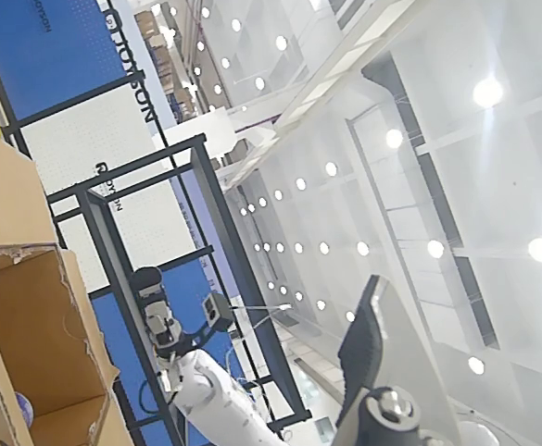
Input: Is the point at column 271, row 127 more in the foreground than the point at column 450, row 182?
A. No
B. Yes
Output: A
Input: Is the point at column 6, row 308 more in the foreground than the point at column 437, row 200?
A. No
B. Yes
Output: B
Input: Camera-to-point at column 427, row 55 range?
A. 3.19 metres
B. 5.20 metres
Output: B
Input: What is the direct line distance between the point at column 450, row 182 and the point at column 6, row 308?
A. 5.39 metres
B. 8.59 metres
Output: A
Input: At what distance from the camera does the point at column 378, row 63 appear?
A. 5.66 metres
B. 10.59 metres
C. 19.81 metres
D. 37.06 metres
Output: A
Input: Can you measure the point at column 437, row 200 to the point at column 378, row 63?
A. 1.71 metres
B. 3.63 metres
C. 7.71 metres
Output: A
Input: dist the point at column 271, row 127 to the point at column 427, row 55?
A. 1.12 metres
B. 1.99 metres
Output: B
